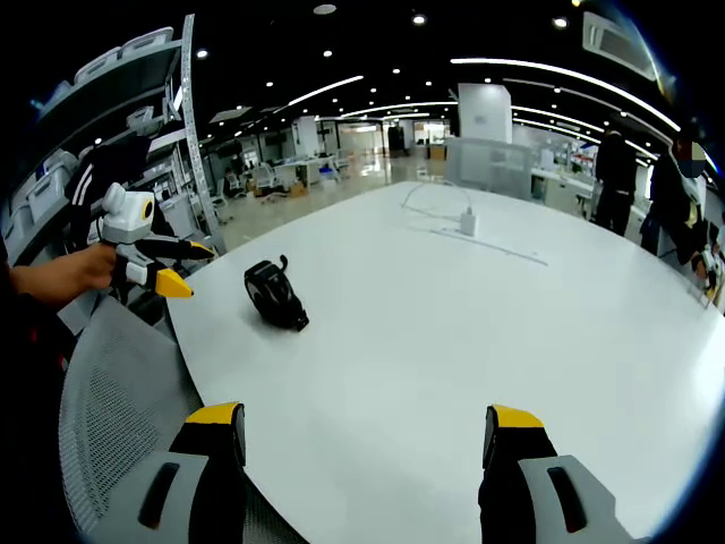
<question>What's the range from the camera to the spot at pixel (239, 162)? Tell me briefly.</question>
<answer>About 471.4 cm from the camera.</answer>
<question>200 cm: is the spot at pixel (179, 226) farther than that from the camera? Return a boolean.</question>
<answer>false</answer>
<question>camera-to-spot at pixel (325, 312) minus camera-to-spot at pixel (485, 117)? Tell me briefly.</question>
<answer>Looks like -273.9 cm.</answer>
